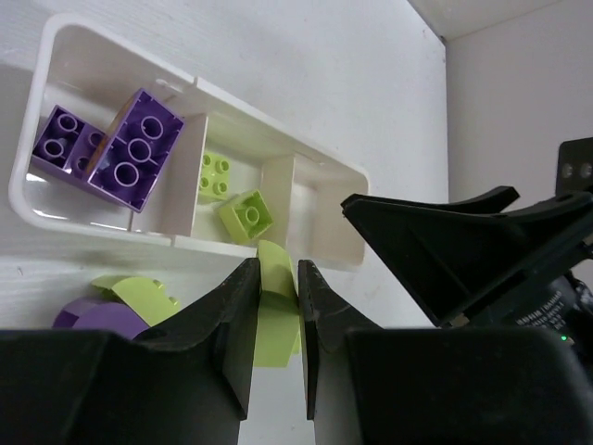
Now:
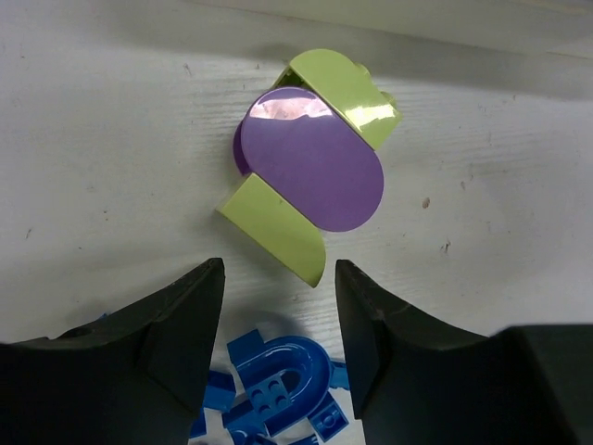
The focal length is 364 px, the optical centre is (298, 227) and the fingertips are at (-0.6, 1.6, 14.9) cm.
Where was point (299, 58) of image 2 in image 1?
[120, 285]
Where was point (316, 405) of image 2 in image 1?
out of view
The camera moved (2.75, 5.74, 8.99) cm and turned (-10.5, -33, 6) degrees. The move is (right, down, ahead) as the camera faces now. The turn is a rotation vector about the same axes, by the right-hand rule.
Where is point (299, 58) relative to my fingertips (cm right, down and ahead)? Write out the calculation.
In image 1: (120, 285)
Lens distortion: small
With the camera's turn undone = (120, 285) rotated by (10.5, 33, -6) degrees = (346, 220)
Parallax in y = 220 − 58 = 162 px
Pixels from centre = 220 − 227 = -7 px
Depth = (focal length × move down − pixels from centre × move ahead) / parallax = (364 × 5.74 − (-7) × 8.99) / 162 = (2089.36 − (-62.93)) / 162 = 2152.29 / 162 = 13.3 cm
Right of the camera = (x − centre x) × depth / focal length = (299 − 298) × 13.3 / 364 = 0.0 cm
Down from the camera = (y − centre y) × depth / focal length = (58 − 227) × 13.3 / 364 = -6.2 cm
Offset = (right, down, depth) − fingertips = (0.0, -6.2, 13.3) − (-0.6, 1.6, 14.9) = (0.6, -7.8, -1.6) cm
Is that point where the fingertips would close? no
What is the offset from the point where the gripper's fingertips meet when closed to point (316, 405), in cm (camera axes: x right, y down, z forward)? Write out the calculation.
In image 1: out of view, so can't triangulate
Depth ≈ 17.0 cm
Right of the camera = (x − centre x) × depth / focal length = (316 − 298) × 17.0 / 364 = 0.8 cm
Down from the camera = (y − centre y) × depth / focal length = (405 − 227) × 17.0 / 364 = 8.3 cm
Offset = (right, down, depth) − fingertips = (0.8, 8.3, 17.0) − (-0.6, 1.6, 14.9) = (1.4, 6.7, 2.1) cm
Is that point where the fingertips would close? no
